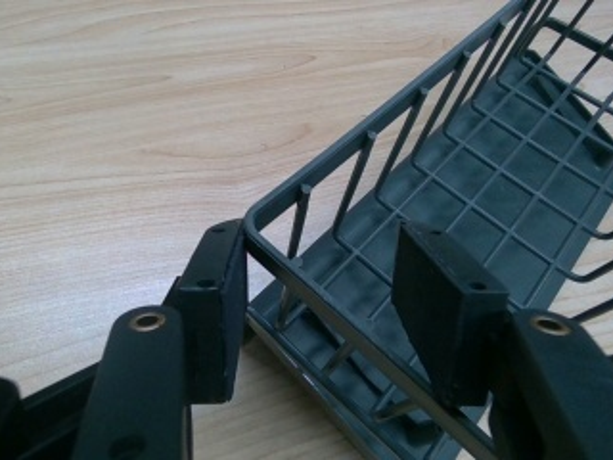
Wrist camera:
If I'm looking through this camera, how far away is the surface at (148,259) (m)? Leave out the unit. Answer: 0.197
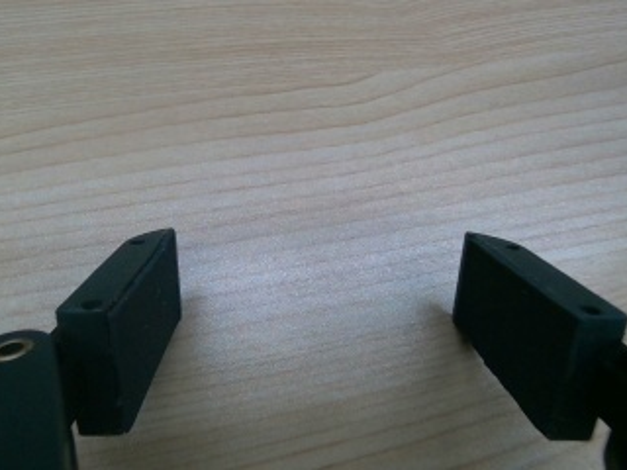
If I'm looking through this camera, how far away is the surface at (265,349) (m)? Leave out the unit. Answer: 0.107
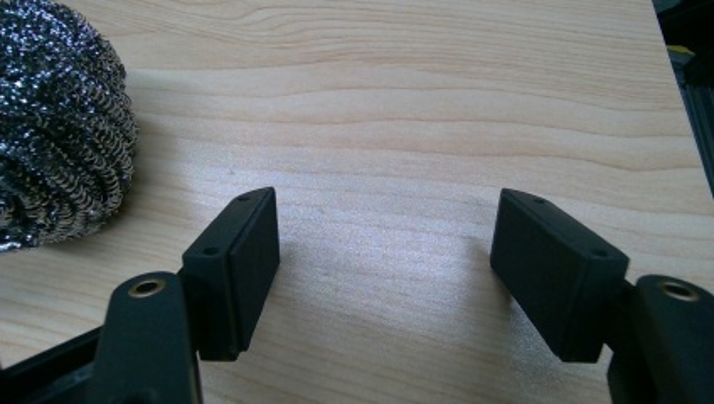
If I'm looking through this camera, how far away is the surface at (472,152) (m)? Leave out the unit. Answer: 0.127
